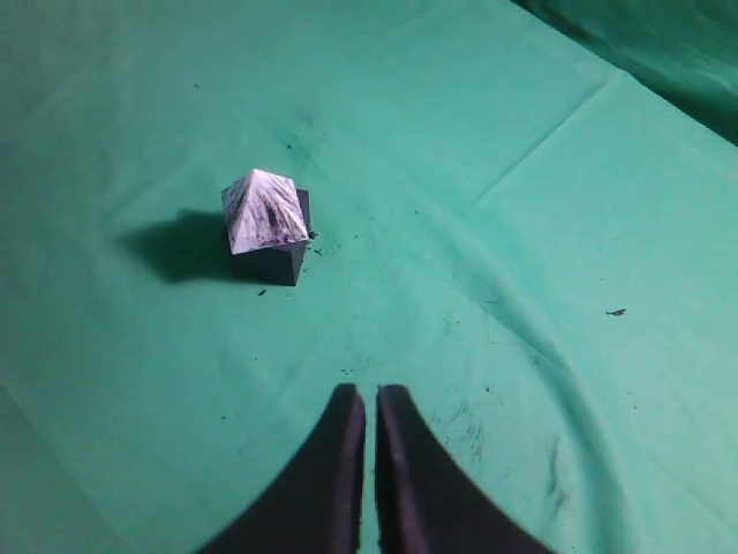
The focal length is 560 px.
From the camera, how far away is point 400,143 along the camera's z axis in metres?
0.60

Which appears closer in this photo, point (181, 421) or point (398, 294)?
point (181, 421)

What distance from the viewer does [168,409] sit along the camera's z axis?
0.43 metres

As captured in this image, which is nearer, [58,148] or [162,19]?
[58,148]

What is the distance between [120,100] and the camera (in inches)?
23.56

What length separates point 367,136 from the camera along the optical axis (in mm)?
598

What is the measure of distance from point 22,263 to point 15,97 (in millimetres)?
209

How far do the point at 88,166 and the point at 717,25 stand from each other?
24.92 inches

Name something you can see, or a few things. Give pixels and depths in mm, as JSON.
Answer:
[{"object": "pyramid", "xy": [263, 210], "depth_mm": 428}, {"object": "cube", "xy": [279, 261], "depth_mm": 464}]

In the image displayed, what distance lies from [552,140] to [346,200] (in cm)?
23.8

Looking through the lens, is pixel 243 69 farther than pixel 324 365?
Yes

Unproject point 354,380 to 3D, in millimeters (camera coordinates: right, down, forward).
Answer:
(-14, 100, 457)

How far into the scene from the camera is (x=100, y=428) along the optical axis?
16.72 inches

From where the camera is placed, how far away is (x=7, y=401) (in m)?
0.43

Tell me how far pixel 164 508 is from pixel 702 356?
444mm

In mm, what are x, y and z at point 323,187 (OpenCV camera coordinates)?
(-47, -68, 556)

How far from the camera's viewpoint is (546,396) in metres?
0.46

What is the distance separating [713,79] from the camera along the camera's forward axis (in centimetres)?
59.7
